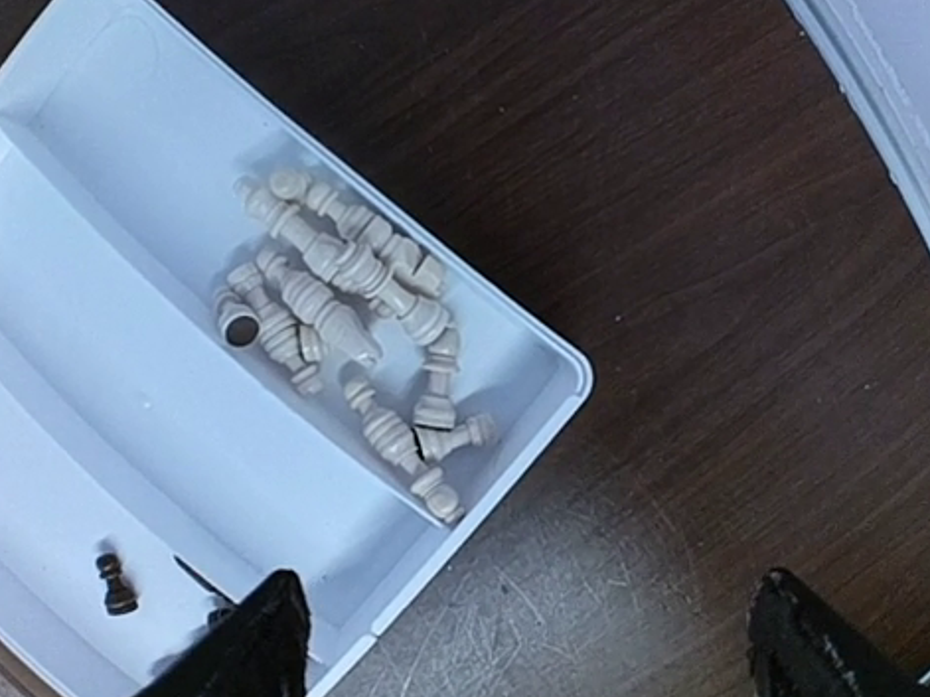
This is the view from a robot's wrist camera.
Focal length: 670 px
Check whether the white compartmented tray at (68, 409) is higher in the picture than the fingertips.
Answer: Yes.
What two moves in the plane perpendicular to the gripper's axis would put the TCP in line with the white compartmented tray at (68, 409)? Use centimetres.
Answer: Left by 20 centimetres, down by 8 centimetres.
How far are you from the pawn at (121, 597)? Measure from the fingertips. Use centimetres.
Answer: 25 centimetres.
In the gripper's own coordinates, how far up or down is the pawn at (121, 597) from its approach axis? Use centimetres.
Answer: Down by 15 centimetres.
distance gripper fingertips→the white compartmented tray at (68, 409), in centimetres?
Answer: 26 centimetres.
